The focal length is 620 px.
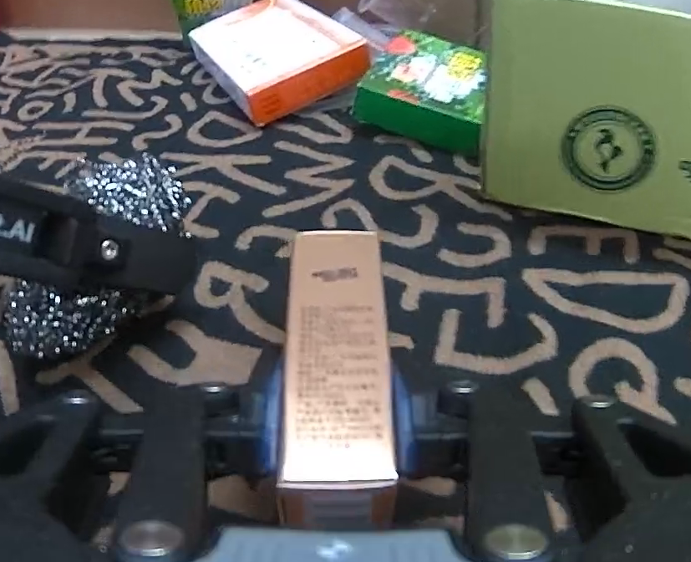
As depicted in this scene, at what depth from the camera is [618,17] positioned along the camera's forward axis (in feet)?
0.56

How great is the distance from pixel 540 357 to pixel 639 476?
113 mm

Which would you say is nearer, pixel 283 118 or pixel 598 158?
pixel 598 158

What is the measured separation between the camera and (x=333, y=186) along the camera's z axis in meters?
0.25

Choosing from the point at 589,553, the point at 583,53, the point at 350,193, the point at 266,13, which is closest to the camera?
the point at 589,553

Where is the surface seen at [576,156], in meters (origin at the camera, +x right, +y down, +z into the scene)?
(0.084, -0.044, 0.212)

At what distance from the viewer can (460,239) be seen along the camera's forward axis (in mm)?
225

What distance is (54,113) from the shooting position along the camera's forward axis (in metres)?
0.32

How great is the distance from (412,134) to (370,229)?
69 mm

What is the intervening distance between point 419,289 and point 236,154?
119mm

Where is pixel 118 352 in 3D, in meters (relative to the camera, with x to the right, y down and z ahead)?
(-0.072, 0.024, 0.188)

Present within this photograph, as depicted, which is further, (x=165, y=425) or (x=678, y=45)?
(x=678, y=45)

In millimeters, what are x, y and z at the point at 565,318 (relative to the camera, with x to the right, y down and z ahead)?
(71, 13, 192)

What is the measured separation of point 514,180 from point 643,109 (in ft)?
0.19

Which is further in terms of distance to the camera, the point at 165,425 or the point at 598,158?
the point at 598,158

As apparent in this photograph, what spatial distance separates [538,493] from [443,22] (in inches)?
11.75

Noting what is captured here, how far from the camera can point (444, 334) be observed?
7.49 inches

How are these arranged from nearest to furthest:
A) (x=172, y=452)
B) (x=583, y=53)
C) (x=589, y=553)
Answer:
(x=589, y=553) < (x=172, y=452) < (x=583, y=53)

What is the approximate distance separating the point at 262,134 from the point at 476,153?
10.1 centimetres

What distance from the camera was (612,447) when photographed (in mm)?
78

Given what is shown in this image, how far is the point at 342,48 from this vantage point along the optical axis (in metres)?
0.29

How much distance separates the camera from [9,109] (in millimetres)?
329

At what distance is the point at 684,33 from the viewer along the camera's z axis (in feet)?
0.54
